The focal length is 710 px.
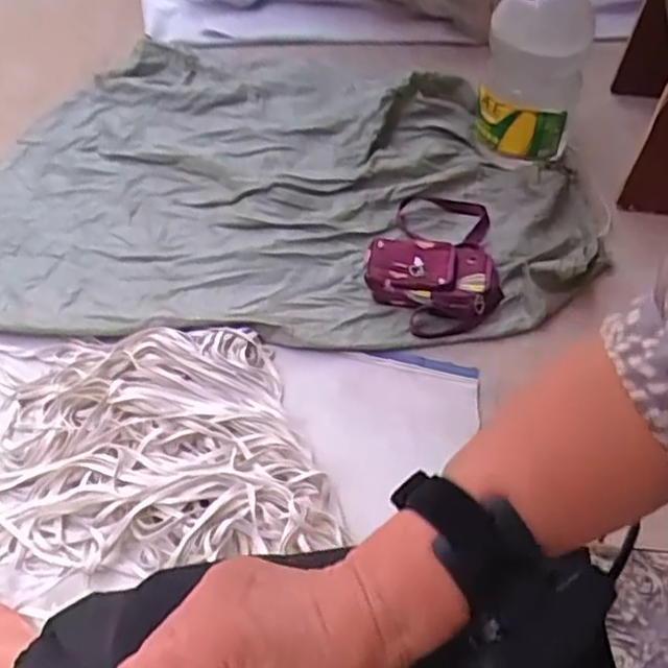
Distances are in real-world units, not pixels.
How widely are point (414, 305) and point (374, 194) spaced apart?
0.936 ft

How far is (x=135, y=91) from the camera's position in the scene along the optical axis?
143.6 cm

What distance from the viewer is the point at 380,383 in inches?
38.09

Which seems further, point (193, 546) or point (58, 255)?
point (58, 255)

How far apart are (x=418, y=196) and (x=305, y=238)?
0.22m

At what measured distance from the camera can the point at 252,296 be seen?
1075 mm

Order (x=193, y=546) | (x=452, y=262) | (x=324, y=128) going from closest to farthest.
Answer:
1. (x=193, y=546)
2. (x=452, y=262)
3. (x=324, y=128)

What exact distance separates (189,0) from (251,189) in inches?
31.67

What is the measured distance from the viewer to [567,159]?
1.37 meters

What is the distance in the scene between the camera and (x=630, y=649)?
319 mm

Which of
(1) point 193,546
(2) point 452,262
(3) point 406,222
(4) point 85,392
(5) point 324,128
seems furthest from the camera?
(5) point 324,128

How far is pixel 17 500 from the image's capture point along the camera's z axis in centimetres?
84.4

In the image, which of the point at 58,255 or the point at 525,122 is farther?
the point at 525,122

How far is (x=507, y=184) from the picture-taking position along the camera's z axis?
1261 mm

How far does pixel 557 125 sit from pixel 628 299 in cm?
41.2

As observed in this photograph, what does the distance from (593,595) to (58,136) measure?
4.300 ft

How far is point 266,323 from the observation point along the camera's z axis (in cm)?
100.3

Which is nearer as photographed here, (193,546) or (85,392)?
(193,546)

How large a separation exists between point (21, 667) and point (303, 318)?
22.18 inches

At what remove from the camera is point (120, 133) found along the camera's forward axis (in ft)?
4.46

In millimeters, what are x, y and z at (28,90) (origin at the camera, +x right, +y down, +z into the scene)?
(-620, -495, 1432)

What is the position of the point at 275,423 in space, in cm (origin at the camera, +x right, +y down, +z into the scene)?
(-7.4, 11.2, 88.6)

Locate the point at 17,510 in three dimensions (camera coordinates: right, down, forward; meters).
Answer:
(-0.371, 0.207, 0.825)
